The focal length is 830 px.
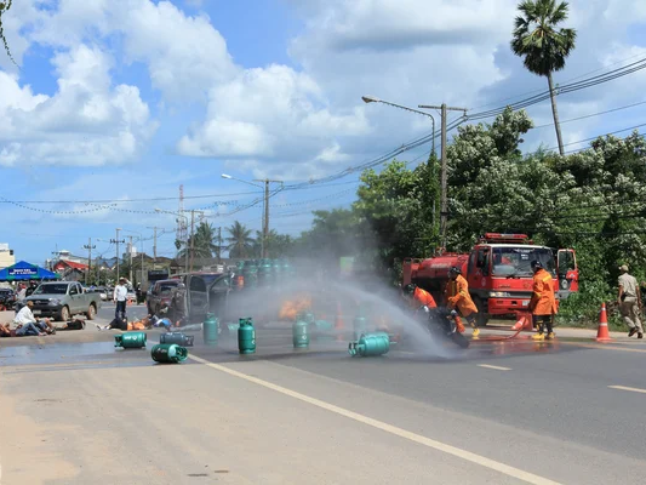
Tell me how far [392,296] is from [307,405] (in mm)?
23706

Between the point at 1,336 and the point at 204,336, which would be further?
the point at 1,336

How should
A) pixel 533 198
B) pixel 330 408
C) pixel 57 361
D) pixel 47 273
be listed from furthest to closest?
pixel 47 273 > pixel 533 198 > pixel 57 361 > pixel 330 408

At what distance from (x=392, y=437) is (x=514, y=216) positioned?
3473 centimetres

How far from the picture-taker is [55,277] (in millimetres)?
54139

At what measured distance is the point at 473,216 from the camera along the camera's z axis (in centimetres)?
4268

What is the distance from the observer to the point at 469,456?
7.20 metres

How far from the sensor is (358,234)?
125 ft

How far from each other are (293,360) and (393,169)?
3305 cm

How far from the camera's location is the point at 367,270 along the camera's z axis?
3870 cm

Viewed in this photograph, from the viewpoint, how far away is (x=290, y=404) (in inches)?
409

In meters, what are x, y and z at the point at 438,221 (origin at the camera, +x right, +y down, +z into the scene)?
(5.13, -0.94, 36.77)

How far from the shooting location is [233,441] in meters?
8.03

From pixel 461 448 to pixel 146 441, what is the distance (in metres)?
3.06

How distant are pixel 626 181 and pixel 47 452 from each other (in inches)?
1628

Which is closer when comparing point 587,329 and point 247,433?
point 247,433

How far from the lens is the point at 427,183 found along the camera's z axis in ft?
136

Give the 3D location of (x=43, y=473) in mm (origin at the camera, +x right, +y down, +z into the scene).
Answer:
(-2320, 1913, 6870)

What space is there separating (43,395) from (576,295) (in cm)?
2366

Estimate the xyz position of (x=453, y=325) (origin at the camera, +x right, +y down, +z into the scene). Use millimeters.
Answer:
(2622, 1663, 16523)

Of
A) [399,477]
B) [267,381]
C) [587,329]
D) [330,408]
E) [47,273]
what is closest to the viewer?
[399,477]

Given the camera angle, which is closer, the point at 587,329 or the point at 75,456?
the point at 75,456

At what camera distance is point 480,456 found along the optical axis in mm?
7194
